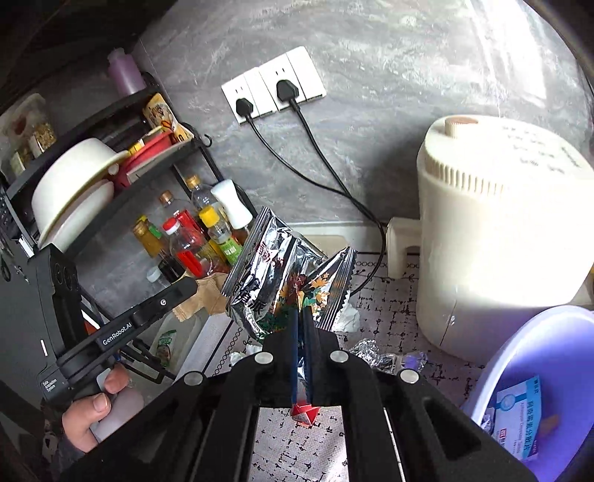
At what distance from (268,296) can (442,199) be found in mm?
137

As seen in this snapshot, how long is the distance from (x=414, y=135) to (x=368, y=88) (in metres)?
0.095

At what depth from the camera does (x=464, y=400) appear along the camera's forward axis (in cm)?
18.6

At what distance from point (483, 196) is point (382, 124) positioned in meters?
0.239

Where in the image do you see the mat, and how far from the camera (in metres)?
[389, 296], 0.354 metres

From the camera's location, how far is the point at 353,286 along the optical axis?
1.307ft

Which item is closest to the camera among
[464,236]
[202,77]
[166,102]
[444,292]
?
[464,236]

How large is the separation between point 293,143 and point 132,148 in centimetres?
30.2

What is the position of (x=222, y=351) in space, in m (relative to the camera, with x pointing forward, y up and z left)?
(0.396, -0.188, 0.143)

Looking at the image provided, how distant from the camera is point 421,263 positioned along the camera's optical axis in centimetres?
22.5

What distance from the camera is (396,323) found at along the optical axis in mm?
315

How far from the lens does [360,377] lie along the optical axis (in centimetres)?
6.3

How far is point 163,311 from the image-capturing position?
0.162m

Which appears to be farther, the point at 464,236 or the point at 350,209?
the point at 350,209

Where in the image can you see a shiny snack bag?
(282, 274)

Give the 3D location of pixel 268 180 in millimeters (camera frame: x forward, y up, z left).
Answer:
(455, 154, 60)

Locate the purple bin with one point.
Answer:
[535, 356]

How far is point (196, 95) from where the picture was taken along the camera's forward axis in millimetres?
346

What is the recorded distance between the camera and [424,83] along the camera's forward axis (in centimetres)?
20.5

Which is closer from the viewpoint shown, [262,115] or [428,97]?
[428,97]
